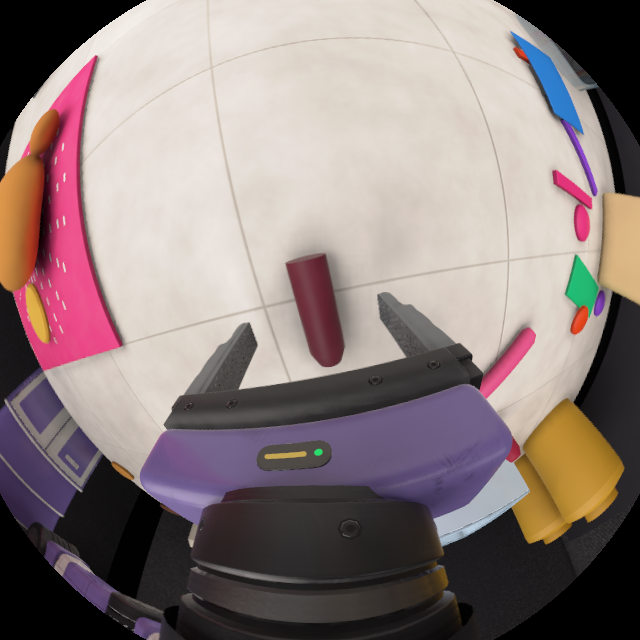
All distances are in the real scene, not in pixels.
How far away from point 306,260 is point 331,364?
0.332 feet

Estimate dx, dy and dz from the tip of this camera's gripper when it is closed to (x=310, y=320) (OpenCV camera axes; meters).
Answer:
(-0.004, 0.000, 0.001)

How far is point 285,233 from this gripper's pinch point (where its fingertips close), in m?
0.09

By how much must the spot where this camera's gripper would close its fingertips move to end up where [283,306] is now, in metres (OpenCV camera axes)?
(-0.032, -0.014, 0.032)

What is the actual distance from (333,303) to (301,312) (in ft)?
0.09

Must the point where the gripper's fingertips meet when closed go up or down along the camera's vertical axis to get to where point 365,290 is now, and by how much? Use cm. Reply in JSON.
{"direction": "up", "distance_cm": 3.0}

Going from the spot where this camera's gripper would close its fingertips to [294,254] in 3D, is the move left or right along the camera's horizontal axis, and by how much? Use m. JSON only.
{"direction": "left", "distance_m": 0.019}

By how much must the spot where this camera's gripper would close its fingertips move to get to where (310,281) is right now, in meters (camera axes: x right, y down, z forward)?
(-0.003, -0.031, -0.014)

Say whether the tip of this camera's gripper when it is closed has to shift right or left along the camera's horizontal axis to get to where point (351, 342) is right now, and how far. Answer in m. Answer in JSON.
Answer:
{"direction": "right", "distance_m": 0.038}

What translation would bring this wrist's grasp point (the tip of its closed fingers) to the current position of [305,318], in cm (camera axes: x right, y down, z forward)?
(-0.8, -0.2, 0.3)

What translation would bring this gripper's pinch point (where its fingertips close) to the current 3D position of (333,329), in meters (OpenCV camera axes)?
(0.016, 0.008, 0.007)

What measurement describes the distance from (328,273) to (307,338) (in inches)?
2.46

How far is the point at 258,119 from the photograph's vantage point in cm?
14.2

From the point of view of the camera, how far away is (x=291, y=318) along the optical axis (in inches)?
8.78

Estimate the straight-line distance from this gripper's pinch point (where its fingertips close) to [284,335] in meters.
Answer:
0.06

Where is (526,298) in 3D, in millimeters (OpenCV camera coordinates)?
(298, -31, 216)

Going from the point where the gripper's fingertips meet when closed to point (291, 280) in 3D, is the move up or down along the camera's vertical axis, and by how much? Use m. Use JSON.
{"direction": "up", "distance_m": 0.033}

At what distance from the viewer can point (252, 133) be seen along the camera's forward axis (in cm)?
14.8

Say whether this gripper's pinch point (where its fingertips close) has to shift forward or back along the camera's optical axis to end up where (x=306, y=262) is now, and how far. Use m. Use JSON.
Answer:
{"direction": "back", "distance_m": 0.020}

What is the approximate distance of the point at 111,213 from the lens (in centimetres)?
16.3
